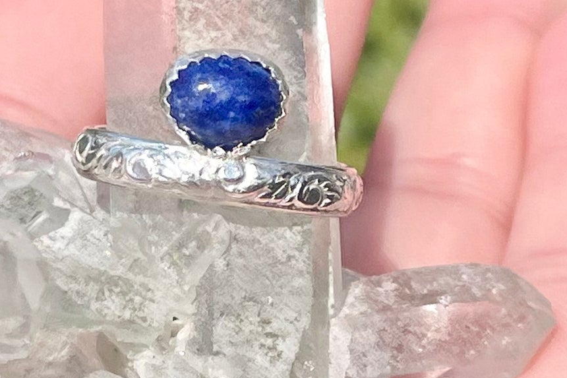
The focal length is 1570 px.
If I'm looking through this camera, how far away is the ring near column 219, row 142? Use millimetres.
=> 115 millimetres
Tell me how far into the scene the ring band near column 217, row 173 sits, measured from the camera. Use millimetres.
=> 113 millimetres
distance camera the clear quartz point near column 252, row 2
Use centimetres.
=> 12.0 centimetres
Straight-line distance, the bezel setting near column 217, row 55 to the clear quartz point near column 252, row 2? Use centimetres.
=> 0.7 centimetres
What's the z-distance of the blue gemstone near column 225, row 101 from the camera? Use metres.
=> 0.114 metres
